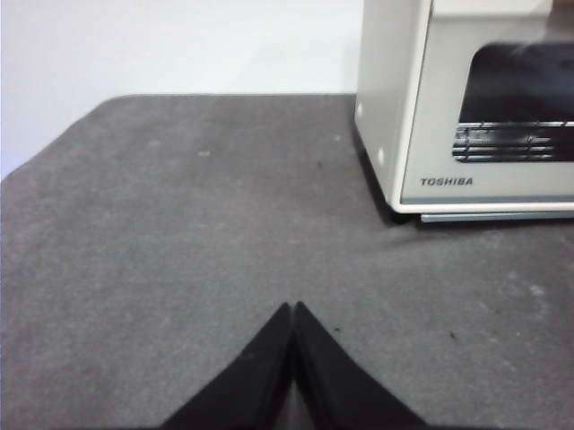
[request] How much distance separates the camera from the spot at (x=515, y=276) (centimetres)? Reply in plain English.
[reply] Around 31.5 centimeters.
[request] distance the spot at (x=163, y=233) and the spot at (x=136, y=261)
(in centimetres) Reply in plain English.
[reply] Best guess: 4.1 centimeters.
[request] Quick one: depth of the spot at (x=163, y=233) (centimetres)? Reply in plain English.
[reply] 37.1 centimeters from the camera.
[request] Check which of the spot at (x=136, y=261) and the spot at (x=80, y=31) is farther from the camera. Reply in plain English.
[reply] The more distant is the spot at (x=80, y=31).
